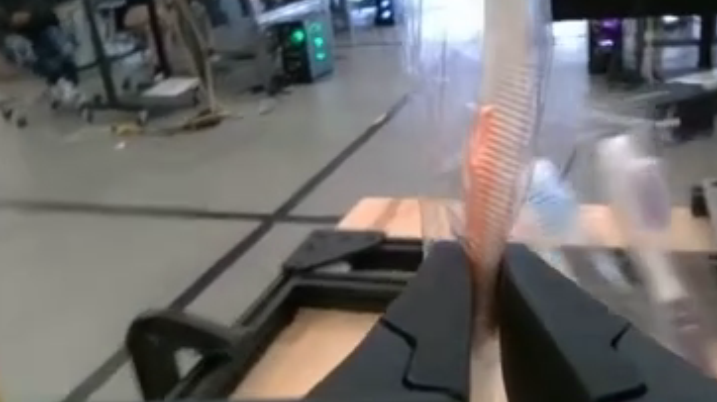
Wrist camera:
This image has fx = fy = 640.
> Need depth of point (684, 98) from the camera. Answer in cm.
286.3 cm.
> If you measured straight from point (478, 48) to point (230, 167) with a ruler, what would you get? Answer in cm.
325.3 cm.
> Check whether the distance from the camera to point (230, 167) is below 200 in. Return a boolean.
True
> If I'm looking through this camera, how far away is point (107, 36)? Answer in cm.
432.4 cm.
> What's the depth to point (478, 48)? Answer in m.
0.086 m.
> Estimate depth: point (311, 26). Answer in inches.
183.3 in.
